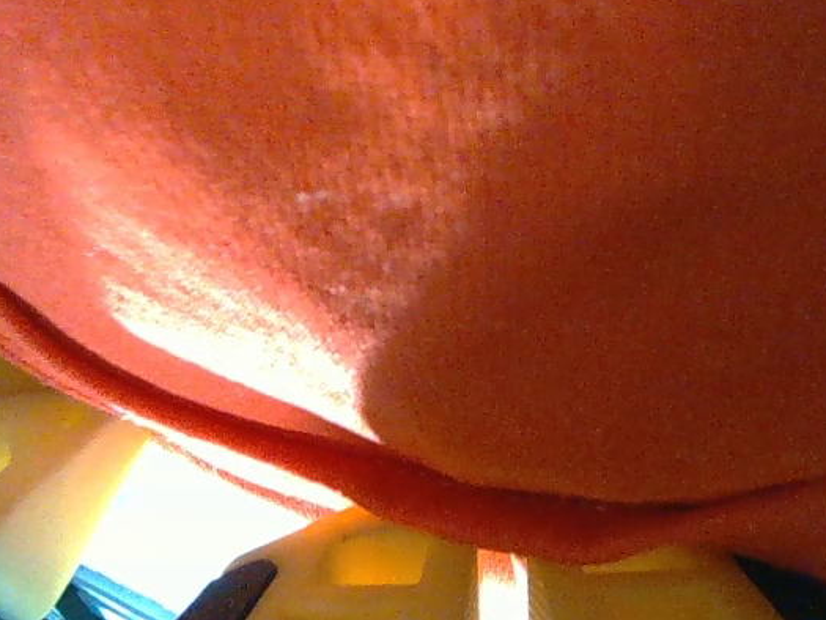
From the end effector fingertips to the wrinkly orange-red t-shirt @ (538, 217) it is 56 mm.
